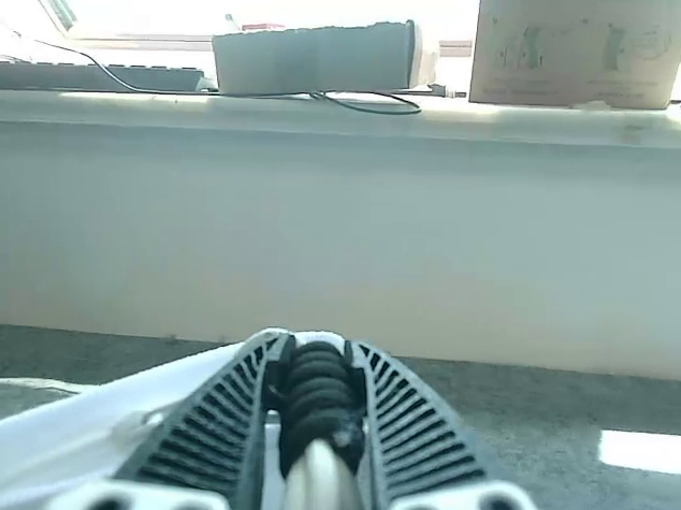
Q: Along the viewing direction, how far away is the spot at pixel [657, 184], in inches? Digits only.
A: 16.5
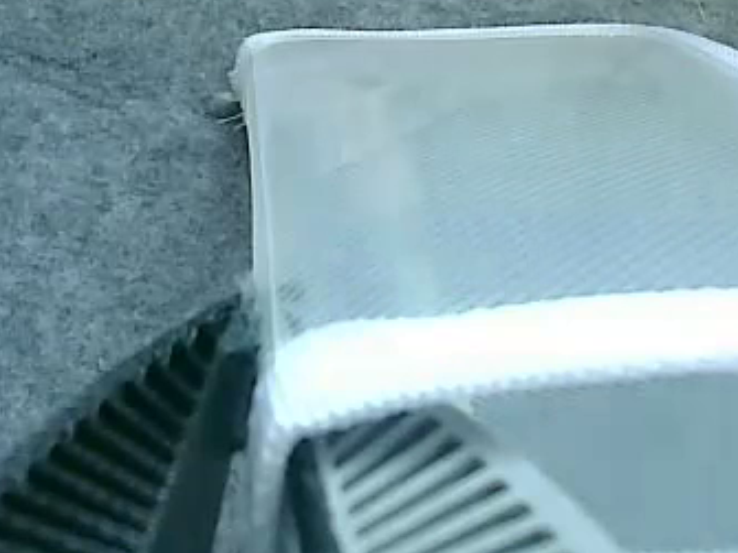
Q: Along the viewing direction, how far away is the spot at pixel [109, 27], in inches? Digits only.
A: 10.7
